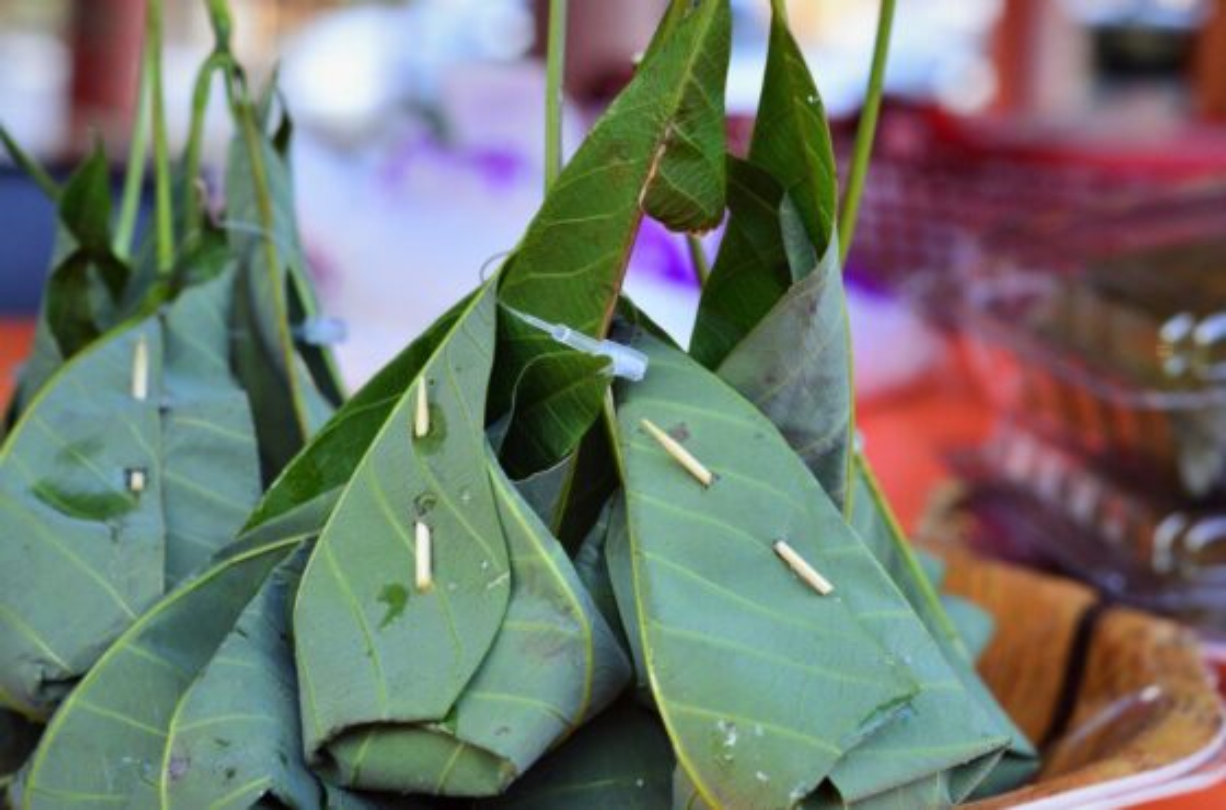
Operator: check: width of the folded leaf wrapper at x=456, y=627 < 20 centimeters? Yes or no?
Robot: yes
Operator: please estimate depth for the pointed stick at x=679, y=454
Robot: The camera is 60.5 centimeters from the pointed stick at x=679, y=454.
